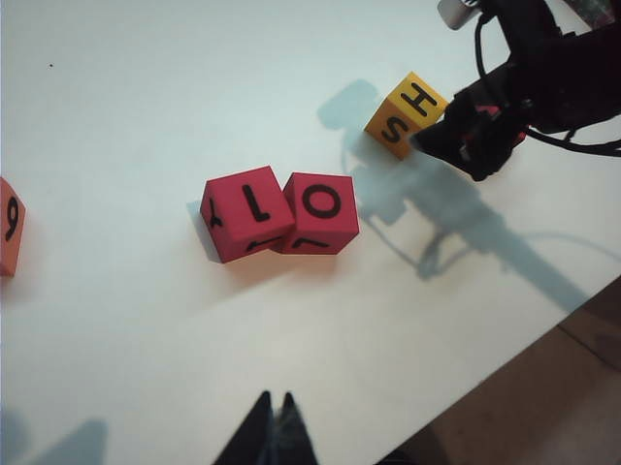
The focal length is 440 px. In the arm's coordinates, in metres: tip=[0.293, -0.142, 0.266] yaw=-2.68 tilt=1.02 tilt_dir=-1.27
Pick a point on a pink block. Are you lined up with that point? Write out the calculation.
Pink block: pixel (245, 207)
Going straight down, the gripper lands at: (211, 449)
Offset right in the image ≈ -0.001 m
Offset up in the image ≈ 0.153 m
Image right, in the arm's axes = (cos(yaw), sin(yaw)) = (cos(-2.68), sin(-2.68)) = (-0.895, -0.445)
Image up, in the arm's axes = (-sin(yaw), cos(yaw)) = (0.445, -0.895)
Move = offset right × image right + offset up × image up = -0.001 × (-0.895, -0.445) + 0.153 × (0.445, -0.895) = (0.069, -0.136) m
New position = tip + move = (0.293, -0.142) + (0.069, -0.136) = (0.362, -0.278) m
Distance to move = √(0.069² + (-0.136)²) = 0.153 m
Lined up (within 0.02 m)? 0.153 ≥ 0.02, so no
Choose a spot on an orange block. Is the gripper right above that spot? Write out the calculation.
Orange block: pixel (14, 210)
Going straight down, the gripper lands at: (211, 449)
Offset right in the image ≈ -0.147 m
Offset up in the image ≈ 0.136 m
Image right, in the arm's axes = (cos(yaw), sin(yaw)) = (cos(-2.68), sin(-2.68)) = (-0.895, -0.445)
Image up, in the arm's axes = (-sin(yaw), cos(yaw)) = (0.445, -0.895)
Move = offset right × image right + offset up × image up = -0.147 × (-0.895, -0.445) + 0.136 × (0.445, -0.895) = (0.192, -0.056) m
New position = tip + move = (0.293, -0.142) + (0.192, -0.056) = (0.485, -0.198) m
Distance to move = √(0.192² + (-0.056)²) = 0.200 m
Lined up (within 0.02 m)? 0.200 ≥ 0.02, so no
